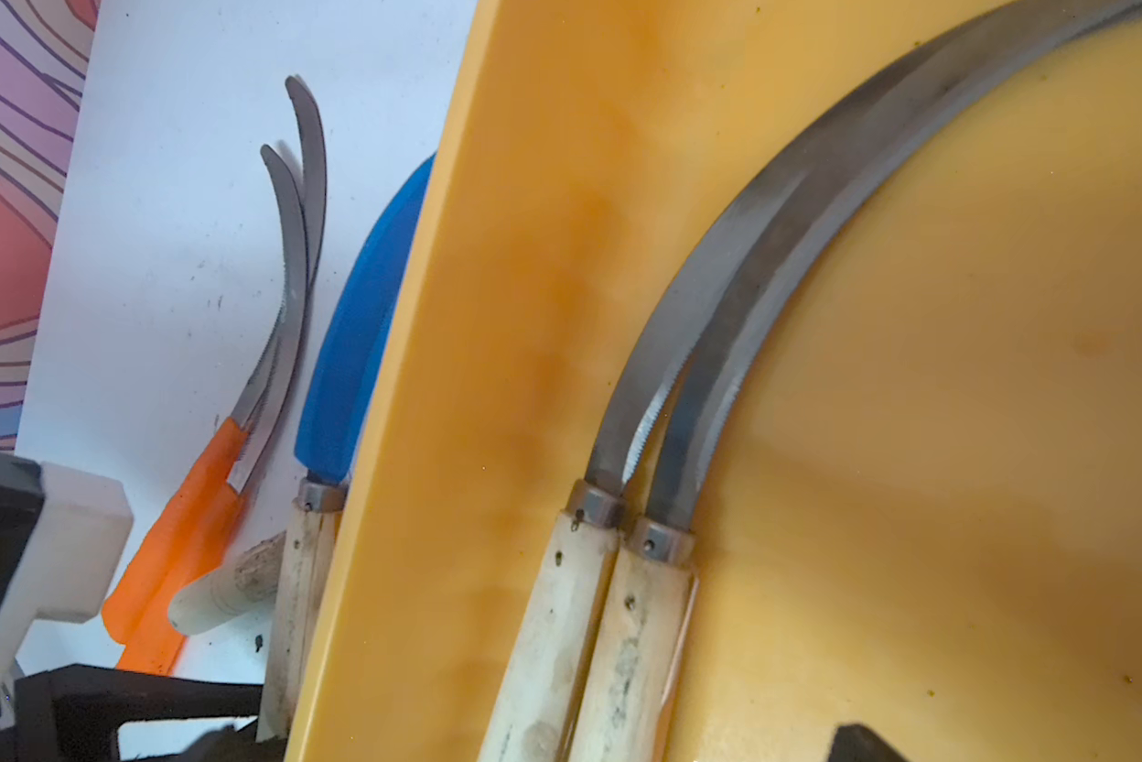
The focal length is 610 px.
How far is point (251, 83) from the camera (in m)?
0.35
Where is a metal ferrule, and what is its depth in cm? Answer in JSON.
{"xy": [663, 544], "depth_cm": 14.9}
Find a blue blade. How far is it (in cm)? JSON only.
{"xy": [340, 392], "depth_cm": 23.8}
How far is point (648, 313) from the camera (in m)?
0.18
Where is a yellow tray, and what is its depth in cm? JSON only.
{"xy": [1072, 544], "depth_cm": 12.1}
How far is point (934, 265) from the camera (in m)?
0.14
